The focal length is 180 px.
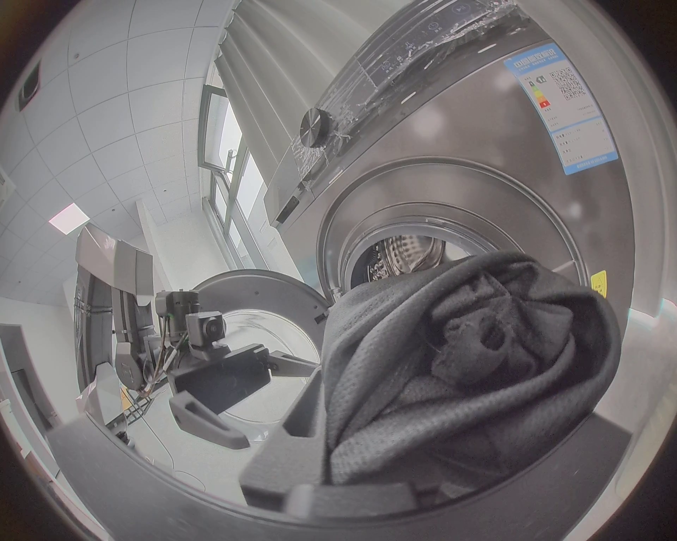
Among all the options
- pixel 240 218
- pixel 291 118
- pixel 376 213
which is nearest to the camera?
pixel 376 213

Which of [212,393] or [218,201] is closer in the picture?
[212,393]

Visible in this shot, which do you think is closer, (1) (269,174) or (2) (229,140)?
(1) (269,174)

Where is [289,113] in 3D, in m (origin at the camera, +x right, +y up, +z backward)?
(-0.256, 0.811, -0.752)

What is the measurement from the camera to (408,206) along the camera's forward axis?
0.207 metres

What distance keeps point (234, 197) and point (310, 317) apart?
2695 millimetres

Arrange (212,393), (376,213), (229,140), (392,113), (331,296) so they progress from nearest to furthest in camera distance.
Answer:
(212,393) → (392,113) → (376,213) → (331,296) → (229,140)

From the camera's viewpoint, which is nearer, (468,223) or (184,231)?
(468,223)

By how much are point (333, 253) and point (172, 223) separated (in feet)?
13.406

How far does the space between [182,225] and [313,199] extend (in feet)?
13.255

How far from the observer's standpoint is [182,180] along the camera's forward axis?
2.156 metres

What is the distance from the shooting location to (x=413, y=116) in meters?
0.143

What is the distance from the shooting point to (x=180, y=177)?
2.057 metres

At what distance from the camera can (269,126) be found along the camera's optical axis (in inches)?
34.62

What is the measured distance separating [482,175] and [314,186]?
0.786ft

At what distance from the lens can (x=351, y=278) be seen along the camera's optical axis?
13.63 inches

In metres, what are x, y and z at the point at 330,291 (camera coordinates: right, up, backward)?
(-0.020, -0.050, -0.430)

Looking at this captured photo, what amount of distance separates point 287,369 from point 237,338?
0.258 m

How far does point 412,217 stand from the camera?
0.687ft

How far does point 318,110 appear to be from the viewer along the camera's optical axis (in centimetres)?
20.2

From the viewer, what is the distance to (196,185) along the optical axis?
99.38 inches

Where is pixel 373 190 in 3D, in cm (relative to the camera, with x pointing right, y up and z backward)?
(4.5, 10.5, -22.7)

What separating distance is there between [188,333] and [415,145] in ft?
1.002
